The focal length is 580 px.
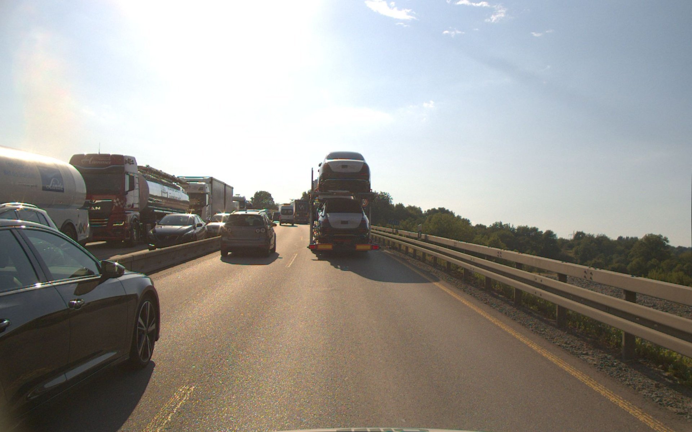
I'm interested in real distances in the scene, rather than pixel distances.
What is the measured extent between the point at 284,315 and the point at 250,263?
940cm

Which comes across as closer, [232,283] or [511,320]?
[511,320]

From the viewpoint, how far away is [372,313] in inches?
357

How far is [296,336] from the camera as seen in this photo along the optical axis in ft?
24.1

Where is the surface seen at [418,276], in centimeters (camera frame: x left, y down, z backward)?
(-171, 157, -1487)

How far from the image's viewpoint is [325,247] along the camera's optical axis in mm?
20387

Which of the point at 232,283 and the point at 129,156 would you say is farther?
the point at 129,156

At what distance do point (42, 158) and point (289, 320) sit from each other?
43.9ft

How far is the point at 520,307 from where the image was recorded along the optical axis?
997 centimetres

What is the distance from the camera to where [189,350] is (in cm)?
662

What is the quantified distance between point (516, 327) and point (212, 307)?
189 inches

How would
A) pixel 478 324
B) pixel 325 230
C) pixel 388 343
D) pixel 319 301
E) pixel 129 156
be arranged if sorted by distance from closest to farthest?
1. pixel 388 343
2. pixel 478 324
3. pixel 319 301
4. pixel 325 230
5. pixel 129 156

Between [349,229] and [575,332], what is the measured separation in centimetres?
1284

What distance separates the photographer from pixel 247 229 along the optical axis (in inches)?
775

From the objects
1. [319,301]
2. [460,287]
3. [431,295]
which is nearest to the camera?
[319,301]

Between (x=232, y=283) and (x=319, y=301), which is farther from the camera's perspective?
(x=232, y=283)

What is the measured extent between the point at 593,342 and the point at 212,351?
4.55 metres

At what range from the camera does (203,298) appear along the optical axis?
34.5 feet

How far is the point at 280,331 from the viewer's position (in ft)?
24.9

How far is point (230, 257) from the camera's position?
2004 centimetres

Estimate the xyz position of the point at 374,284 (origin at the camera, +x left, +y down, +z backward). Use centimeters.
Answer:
(-51, 154, -1302)

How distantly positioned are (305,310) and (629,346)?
4.75 m

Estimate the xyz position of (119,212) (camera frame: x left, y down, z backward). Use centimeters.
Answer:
(952, -2, -2382)
